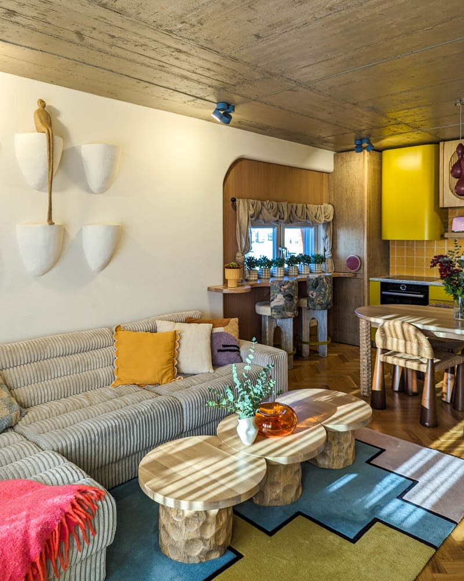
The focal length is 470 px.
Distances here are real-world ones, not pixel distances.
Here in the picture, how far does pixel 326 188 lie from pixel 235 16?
14.3 ft

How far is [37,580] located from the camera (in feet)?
5.96

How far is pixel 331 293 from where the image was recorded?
5.74 m

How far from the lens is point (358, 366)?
5.51 m

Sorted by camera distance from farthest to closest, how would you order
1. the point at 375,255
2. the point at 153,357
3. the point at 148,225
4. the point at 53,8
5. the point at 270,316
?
the point at 375,255 > the point at 270,316 > the point at 148,225 > the point at 153,357 > the point at 53,8

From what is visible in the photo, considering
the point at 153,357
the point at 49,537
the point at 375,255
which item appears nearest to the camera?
the point at 49,537

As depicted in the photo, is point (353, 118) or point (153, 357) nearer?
point (153, 357)

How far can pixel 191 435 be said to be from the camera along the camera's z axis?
3.37 meters

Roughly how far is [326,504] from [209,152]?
3.44 meters

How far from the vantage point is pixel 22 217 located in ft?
11.3

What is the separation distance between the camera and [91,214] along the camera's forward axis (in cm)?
387

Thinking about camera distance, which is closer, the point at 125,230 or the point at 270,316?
the point at 125,230

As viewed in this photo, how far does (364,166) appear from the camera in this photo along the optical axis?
6156mm

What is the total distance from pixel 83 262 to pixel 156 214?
0.88m

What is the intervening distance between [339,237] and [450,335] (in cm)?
306

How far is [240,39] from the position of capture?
2.74 metres

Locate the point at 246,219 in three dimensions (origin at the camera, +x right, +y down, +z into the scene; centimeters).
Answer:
(16, -82, 538)

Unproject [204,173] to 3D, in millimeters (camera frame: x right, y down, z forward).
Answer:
(-279, -1186, 4750)

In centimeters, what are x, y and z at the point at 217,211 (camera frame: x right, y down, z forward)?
(-15, -83, 492)

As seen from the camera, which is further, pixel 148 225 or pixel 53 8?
pixel 148 225

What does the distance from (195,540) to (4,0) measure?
2.77m

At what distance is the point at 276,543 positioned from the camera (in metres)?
2.39

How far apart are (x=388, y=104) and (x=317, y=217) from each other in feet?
7.43
